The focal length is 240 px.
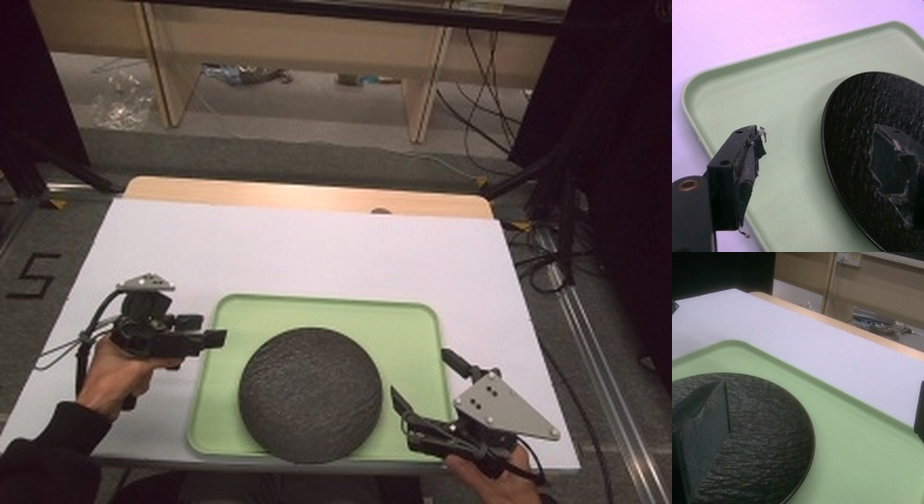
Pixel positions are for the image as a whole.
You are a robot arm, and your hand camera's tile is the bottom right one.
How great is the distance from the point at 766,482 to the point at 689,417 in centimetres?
17.1

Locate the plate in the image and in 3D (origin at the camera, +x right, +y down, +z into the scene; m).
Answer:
(749, 421), at (-0.055, 0.049, 0.279)

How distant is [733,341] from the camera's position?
44.0 centimetres

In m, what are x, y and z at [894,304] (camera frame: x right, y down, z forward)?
(0.628, -0.476, 1.562)

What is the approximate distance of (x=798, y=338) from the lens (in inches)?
19.85

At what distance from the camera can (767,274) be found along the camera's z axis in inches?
40.42

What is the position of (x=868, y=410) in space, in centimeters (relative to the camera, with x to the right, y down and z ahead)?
(9.7, 4.5, 33.2)

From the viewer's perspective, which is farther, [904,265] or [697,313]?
[904,265]

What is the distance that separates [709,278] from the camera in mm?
805

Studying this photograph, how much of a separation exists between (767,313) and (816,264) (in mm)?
1369

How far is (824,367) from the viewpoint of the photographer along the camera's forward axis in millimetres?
424

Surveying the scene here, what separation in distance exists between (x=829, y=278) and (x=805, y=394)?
157.2 centimetres

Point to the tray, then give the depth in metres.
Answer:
(866, 454), 0.278 metres

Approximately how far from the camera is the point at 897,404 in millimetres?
363

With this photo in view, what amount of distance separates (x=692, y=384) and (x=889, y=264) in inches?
59.06

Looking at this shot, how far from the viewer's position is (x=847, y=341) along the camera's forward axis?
515mm

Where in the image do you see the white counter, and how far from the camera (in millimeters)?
[816, 347], 482 millimeters

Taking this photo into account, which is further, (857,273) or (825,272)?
(825,272)

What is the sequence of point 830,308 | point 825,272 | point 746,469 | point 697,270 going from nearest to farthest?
point 746,469 < point 697,270 < point 825,272 < point 830,308

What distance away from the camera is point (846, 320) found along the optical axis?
2.322 m
